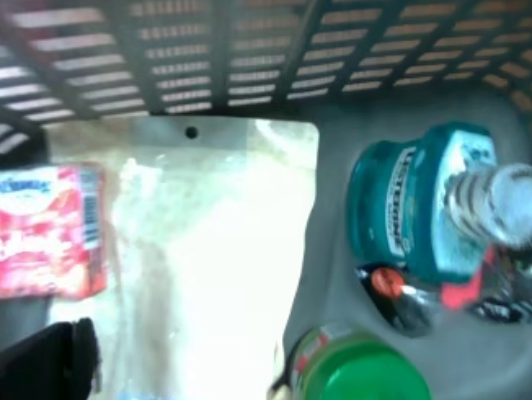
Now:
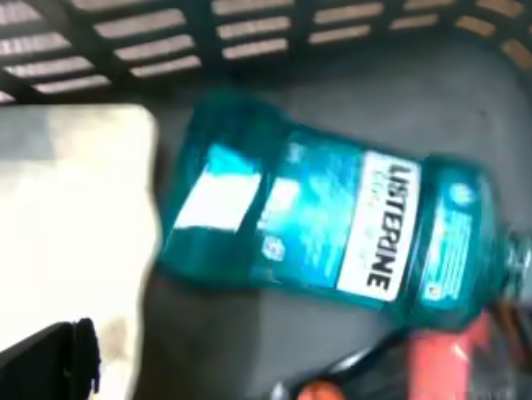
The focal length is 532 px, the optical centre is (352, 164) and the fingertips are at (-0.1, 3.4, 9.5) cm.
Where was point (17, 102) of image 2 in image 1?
[212, 110]
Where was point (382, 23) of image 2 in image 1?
[440, 75]
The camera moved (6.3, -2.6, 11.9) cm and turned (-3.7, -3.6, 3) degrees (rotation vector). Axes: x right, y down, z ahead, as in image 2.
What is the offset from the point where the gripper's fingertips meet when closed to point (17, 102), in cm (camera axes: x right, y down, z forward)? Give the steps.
Same point in image 1: (212, 110)
Lens distortion: small
Corrected for the turn = (212, 110) rotated by (3.7, 3.6, -3) degrees = (243, 83)
Shift in x = 243 − 17 = 226 px
Pixels from centre = 243 − 352 = -109 px
Depth = (focal length × move right − pixels from centre × move ahead) ÷ shift = (532 × 6.3 − (-109) × 11.9) ÷ 226 = (3351.6 − (-1297.1)) ÷ 226 = 4648.7 ÷ 226 = 20.6 cm
Right of the camera ≈ -13.1 cm
Down from the camera ≈ -2.5 cm
From the fingertips = (right, down, depth) − fingertips = (-13.1, -2.5, 20.6) − (-0.1, 3.4, 9.5) = (-13.0, -5.9, 11.1) cm
Between the fingers? no
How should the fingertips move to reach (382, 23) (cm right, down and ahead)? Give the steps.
Same point in image 1: (440, 75)
Lens distortion: small
Corrected for the turn = (440, 75) rotated by (3.7, 3.6, -3) degrees = (470, 32)
Shift in x = 470 − 382 = 88 px
Pixels from centre = 470 − 352 = 118 px
Depth = (focal length × move right − pixels from centre × move ahead) ÷ shift = (532 × 6.3 − 118 × 11.9) ÷ 88 = (3351.6 − 1404.2) ÷ 88 = 1947.4 ÷ 88 = 22.1 cm
Right of the camera = (x − centre x) × depth ÷ focal length = (382 − 352) × 22.1 ÷ 532 = 1.2 cm
Down from the camera = (y − centre y) × depth ÷ focal length = (23 − 164) × 22.1 ÷ 532 = -5.9 cm
From the fingertips = (right, down, depth) − fingertips = (1.2, -5.9, 22.1) − (-0.1, 3.4, 9.5) = (1.3, -9.3, 12.6) cm
Between the fingers? no
